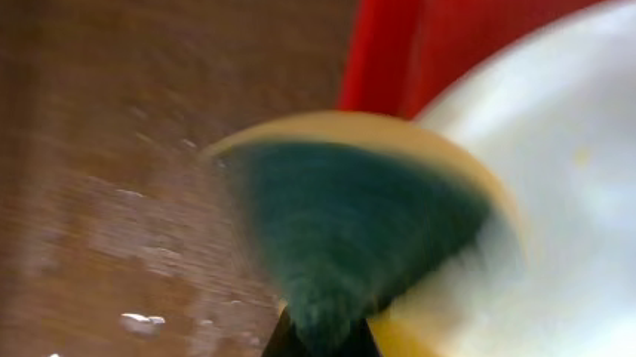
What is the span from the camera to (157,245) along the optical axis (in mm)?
156

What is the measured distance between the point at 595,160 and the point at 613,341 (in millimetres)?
44

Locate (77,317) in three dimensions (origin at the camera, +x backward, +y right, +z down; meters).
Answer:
(-0.165, -0.081, 0.047)

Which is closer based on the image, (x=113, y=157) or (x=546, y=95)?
(x=546, y=95)

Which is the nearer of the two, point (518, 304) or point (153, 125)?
point (518, 304)

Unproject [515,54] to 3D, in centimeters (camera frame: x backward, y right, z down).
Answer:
(-11.6, 4.9, -3.1)

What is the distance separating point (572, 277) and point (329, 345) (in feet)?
0.242

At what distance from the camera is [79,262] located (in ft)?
0.537

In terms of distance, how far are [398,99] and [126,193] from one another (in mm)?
92

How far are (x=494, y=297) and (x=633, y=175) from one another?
0.044 m

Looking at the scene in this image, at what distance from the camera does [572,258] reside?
0.383 feet

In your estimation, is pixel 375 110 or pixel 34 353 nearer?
pixel 375 110

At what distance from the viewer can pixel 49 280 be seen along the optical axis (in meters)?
0.167

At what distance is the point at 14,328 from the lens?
0.563ft

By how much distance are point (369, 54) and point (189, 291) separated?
0.092 metres

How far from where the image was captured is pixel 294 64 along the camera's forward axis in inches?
5.57

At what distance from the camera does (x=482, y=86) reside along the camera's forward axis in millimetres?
119

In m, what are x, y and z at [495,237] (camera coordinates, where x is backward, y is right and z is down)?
(-0.120, 0.045, 0.015)

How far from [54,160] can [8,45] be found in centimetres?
4.4

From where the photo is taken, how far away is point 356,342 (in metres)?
0.076

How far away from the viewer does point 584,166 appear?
114 millimetres
